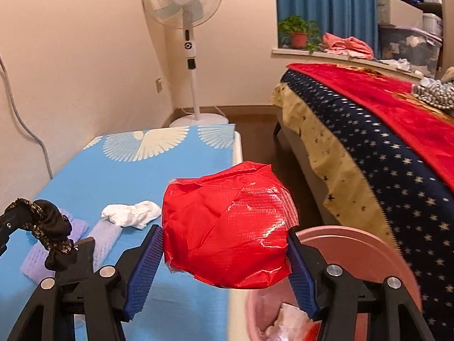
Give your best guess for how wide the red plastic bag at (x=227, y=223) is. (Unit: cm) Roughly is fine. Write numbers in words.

seven centimetres

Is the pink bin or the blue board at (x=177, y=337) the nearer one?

the blue board

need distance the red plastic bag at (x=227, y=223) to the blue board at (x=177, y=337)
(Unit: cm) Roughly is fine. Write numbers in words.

eighteen centimetres

